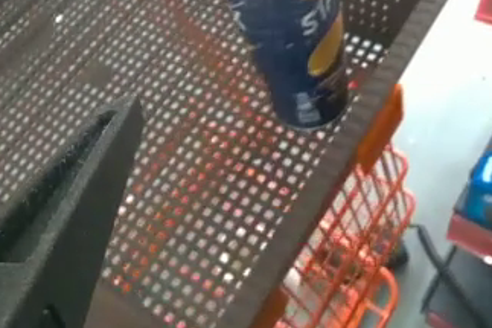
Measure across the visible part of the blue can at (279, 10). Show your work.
Actual size ≈ 6.5 cm
Edge pixels: (237, 18), (341, 0)
Apparent size = √((341 - 237)² + (18 - 0)²) = 106 px
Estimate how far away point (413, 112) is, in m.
1.270
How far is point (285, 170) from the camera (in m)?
0.388
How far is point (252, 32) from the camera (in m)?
0.297
